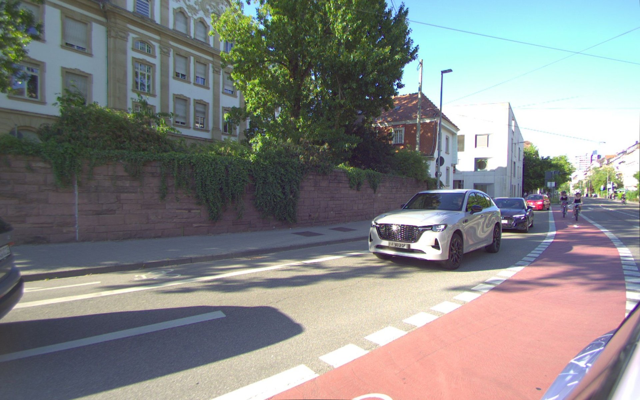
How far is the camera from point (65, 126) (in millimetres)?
9002

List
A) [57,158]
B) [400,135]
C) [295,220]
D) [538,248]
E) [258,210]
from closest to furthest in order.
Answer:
[57,158], [538,248], [258,210], [295,220], [400,135]

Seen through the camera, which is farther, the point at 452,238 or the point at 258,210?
the point at 258,210

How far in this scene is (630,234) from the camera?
12280 mm

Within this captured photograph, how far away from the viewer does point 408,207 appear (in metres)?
8.09

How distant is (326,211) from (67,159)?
9229 mm

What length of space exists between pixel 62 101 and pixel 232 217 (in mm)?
6591

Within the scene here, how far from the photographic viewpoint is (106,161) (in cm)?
922

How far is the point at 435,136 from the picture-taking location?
96.0 ft

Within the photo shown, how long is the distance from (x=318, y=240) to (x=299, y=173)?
343 cm

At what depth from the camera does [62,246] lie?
8176mm

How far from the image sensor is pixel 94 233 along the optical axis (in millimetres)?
9146

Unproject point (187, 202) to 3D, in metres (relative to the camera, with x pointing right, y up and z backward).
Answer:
(-4.05, -0.18, -10.44)

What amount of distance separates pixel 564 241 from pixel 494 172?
132 feet

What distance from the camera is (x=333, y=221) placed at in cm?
1492

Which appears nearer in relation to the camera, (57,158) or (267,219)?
(57,158)

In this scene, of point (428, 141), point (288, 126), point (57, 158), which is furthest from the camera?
point (428, 141)

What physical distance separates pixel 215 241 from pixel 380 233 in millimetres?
4893

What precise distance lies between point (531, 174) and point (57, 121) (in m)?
85.0

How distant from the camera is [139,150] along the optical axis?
9.71 metres

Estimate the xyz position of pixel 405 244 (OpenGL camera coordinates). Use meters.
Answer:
(1.86, -0.96, -6.85)

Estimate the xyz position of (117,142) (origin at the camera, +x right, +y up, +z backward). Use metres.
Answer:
(-5.79, 1.49, -9.65)

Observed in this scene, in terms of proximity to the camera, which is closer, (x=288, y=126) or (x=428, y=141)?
(x=288, y=126)
